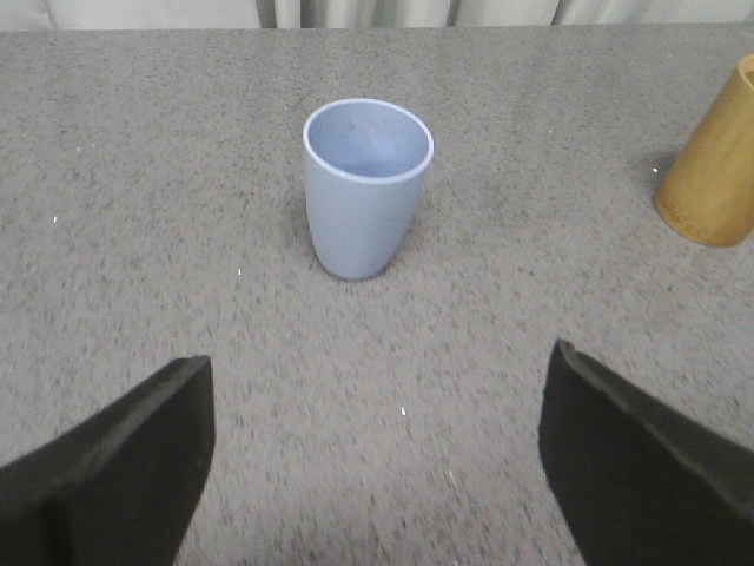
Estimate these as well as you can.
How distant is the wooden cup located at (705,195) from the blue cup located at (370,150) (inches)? around 10.5 inches
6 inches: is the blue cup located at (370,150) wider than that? no
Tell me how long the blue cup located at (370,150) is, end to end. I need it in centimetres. around 12.0 centimetres
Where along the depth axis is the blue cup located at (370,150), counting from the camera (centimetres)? around 39.1 centimetres
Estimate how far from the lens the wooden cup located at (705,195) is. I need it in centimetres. around 45.1 centimetres
